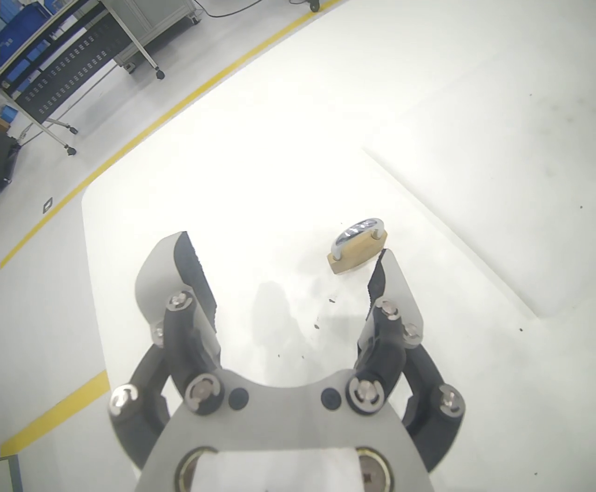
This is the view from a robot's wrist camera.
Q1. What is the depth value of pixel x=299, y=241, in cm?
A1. 20.3 centimetres

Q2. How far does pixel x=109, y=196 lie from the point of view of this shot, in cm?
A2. 30.0 centimetres

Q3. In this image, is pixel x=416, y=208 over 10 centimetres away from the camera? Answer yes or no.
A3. yes

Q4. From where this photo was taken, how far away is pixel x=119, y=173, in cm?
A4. 31.2 centimetres

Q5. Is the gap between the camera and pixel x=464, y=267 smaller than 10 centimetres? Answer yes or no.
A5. no

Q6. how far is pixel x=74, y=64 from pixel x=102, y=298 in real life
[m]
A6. 2.487 metres

